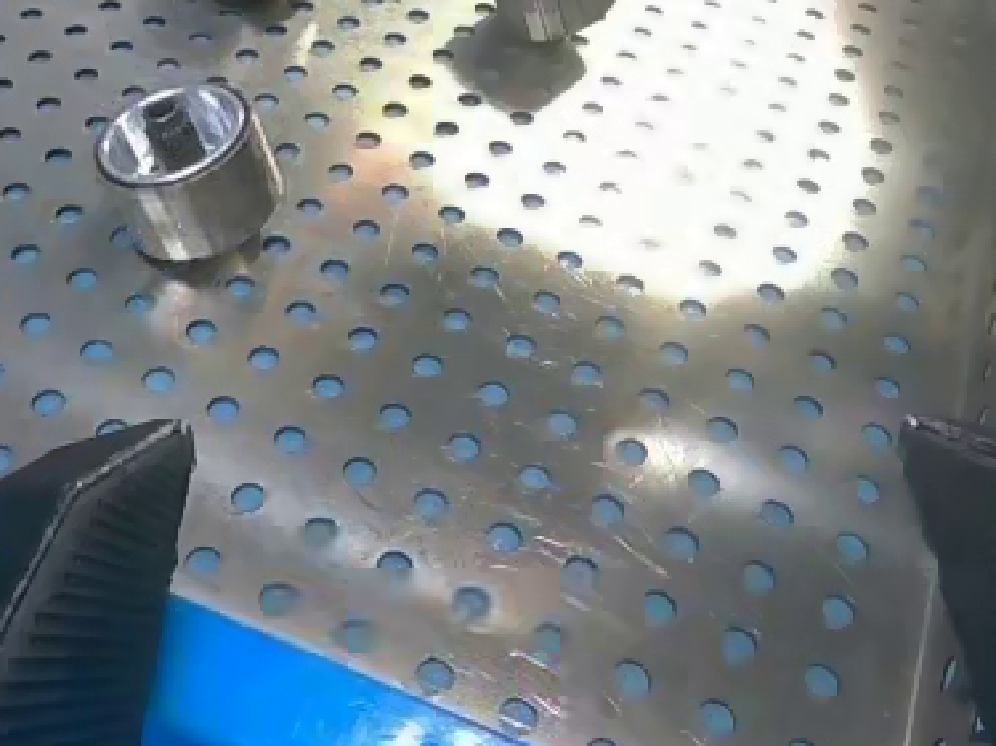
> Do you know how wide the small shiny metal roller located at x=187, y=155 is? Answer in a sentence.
The estimated width of the small shiny metal roller located at x=187, y=155 is 3.3 cm.
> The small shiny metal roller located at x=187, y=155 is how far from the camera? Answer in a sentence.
The estimated depth of the small shiny metal roller located at x=187, y=155 from the camera is 24.3 cm.
